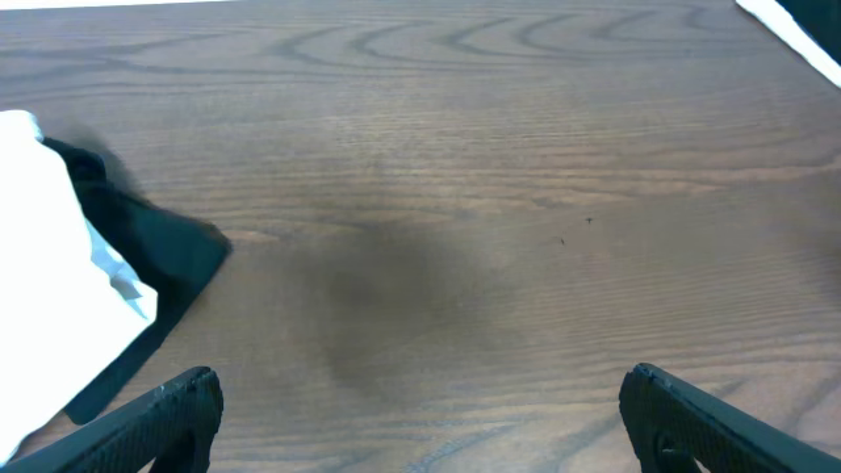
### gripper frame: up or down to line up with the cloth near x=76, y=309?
down

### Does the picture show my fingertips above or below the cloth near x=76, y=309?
below

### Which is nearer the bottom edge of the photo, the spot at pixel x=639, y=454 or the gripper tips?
the spot at pixel x=639, y=454

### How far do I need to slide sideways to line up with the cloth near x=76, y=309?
204 millimeters to the left

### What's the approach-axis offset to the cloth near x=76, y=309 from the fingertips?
around 133 millimeters

